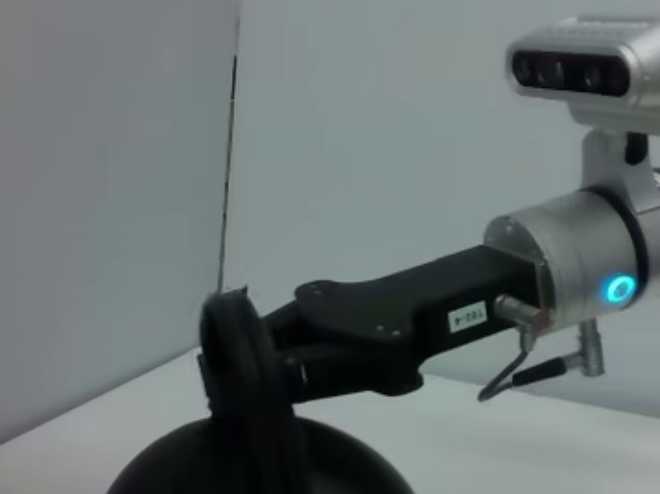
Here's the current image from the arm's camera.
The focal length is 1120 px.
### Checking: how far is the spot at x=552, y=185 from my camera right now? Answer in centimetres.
The spot at x=552, y=185 sits 85.5 cm from the camera.

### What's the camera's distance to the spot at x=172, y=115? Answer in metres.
The spot at x=172, y=115 is at a depth of 0.830 m.

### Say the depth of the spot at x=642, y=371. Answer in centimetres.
From where the picture was taken, the spot at x=642, y=371 is about 85.3 cm away.

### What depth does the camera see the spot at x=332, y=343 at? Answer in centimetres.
Relative to the camera, the spot at x=332, y=343 sits at a depth of 44.0 cm.

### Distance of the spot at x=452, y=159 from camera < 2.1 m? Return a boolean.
true

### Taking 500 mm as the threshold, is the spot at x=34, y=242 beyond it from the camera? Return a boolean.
true

